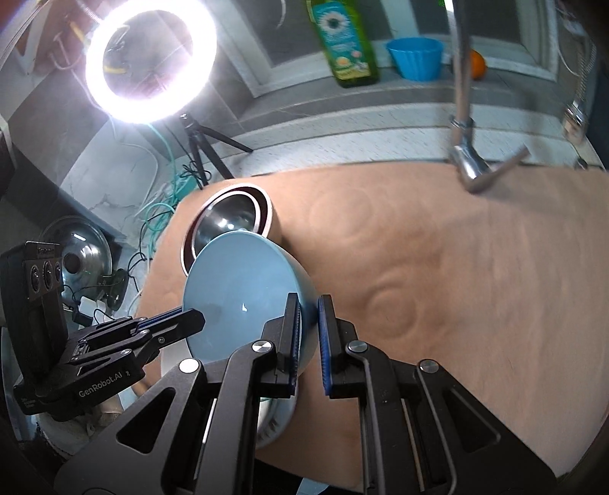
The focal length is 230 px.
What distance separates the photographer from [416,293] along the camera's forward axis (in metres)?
0.222

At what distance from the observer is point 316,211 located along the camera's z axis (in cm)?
32.5

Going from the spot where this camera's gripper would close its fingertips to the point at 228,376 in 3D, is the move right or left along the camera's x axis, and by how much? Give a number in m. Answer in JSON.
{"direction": "left", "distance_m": 0.025}

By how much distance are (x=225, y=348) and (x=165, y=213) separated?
0.537 m

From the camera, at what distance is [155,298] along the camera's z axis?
380 millimetres

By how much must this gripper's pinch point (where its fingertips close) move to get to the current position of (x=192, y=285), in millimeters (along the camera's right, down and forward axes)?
(-88, -3, 33)

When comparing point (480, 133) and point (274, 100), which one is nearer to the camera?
point (480, 133)

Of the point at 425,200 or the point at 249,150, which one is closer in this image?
the point at 425,200

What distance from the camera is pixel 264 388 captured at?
0.209ft

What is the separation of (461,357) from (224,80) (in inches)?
25.43

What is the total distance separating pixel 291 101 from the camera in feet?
1.430

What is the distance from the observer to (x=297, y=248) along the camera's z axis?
306 millimetres

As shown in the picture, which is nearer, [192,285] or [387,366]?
[387,366]

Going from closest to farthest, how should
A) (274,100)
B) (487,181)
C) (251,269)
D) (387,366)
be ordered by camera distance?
(387,366) < (251,269) < (487,181) < (274,100)

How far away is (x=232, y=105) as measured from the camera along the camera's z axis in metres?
0.463

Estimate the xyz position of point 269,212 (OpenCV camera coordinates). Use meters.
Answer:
(-0.041, -0.032, 0.259)

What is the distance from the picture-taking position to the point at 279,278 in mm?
151

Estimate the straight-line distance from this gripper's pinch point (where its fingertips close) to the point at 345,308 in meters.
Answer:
0.128

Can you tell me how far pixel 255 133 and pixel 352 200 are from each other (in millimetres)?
325

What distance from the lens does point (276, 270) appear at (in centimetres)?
15.1

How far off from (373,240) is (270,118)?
0.368 meters

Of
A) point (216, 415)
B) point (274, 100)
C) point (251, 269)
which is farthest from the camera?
point (274, 100)

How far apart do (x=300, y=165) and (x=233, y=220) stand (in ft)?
0.646

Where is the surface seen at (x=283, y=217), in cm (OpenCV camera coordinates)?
(-3.3, -3.4, 34.3)

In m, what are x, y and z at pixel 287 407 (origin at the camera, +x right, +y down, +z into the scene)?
(-0.019, 0.165, 0.189)

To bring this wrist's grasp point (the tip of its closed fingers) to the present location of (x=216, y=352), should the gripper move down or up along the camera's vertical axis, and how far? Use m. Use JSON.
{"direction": "down", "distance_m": 0.046}

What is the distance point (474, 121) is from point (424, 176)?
21.1 centimetres
